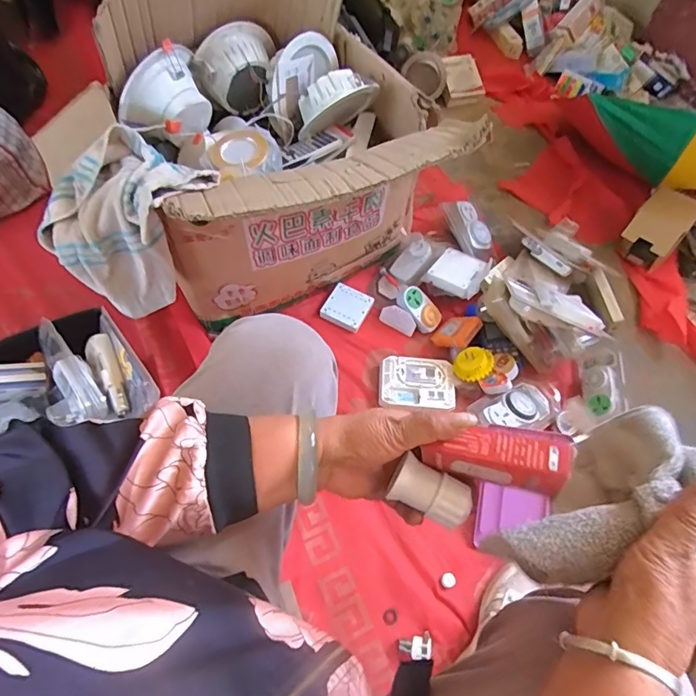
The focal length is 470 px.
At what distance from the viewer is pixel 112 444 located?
1.075 feet

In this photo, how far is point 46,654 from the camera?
17.9 centimetres

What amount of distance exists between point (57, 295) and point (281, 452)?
2.978 ft

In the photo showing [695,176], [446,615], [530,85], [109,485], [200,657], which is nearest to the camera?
[200,657]

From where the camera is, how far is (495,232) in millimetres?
1139

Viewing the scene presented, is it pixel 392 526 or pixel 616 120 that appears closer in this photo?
pixel 392 526

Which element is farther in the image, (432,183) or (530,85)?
(530,85)

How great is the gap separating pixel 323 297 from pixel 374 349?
163 mm

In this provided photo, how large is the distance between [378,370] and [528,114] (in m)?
0.95

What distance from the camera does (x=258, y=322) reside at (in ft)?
1.44

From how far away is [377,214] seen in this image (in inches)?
33.55

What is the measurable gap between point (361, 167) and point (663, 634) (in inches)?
22.88

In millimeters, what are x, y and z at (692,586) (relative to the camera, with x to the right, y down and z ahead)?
(198, 137, 269)

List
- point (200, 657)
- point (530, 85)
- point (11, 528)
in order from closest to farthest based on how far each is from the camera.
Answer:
point (200, 657)
point (11, 528)
point (530, 85)

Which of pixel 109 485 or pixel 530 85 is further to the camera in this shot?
pixel 530 85

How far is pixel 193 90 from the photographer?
32.32 inches

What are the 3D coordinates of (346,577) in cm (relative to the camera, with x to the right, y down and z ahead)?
(-0.2, 37.3, 76.1)

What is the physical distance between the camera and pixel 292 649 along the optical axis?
0.894ft

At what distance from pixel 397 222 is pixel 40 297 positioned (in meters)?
0.79

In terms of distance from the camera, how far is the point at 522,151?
128.7 centimetres

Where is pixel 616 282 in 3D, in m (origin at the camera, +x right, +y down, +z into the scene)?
(0.598, -0.146, 1.040)

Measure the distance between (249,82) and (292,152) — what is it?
14.9cm

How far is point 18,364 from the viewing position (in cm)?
74.4
